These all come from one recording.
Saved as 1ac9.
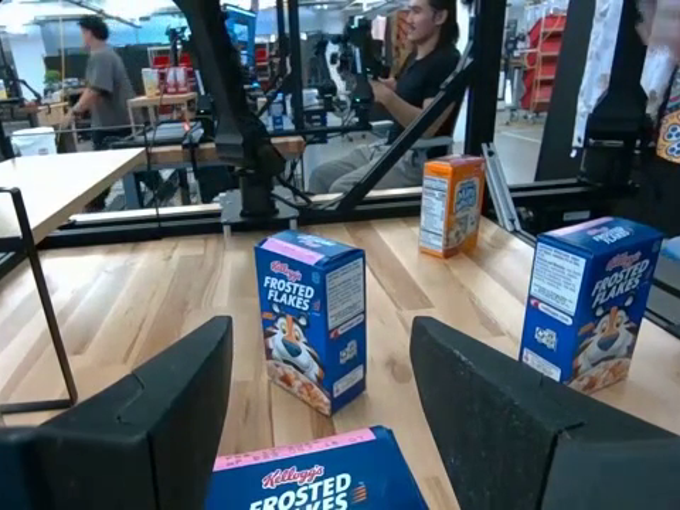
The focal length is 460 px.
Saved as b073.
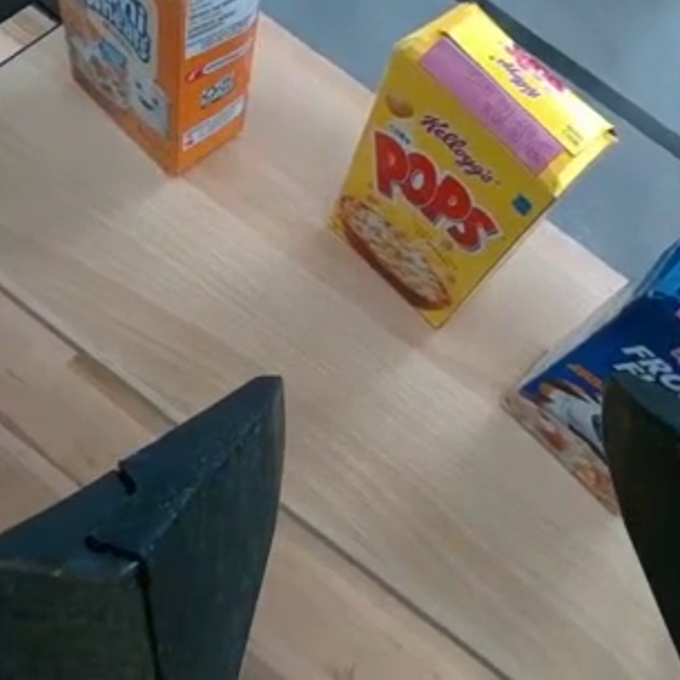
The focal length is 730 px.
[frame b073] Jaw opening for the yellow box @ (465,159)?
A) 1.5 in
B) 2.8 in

B

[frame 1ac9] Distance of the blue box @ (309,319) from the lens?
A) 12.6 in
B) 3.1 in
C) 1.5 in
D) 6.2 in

A

